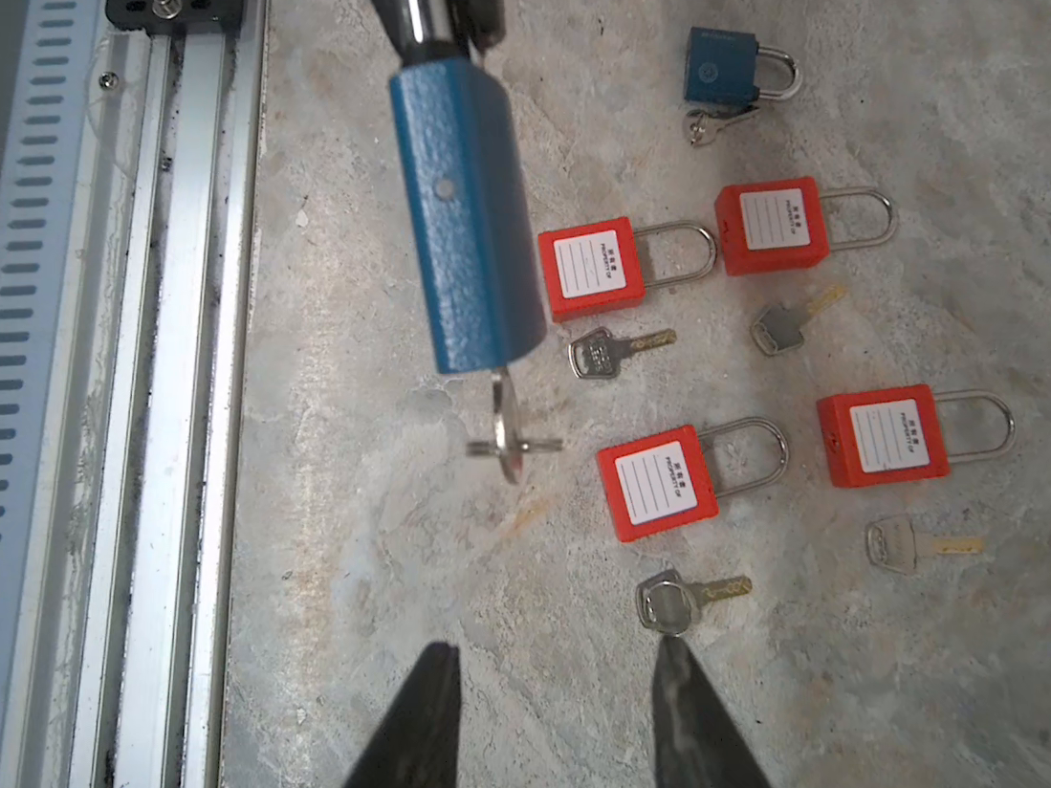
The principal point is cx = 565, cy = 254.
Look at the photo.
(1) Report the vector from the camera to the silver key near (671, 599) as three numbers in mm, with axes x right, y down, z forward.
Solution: (59, 121, 290)
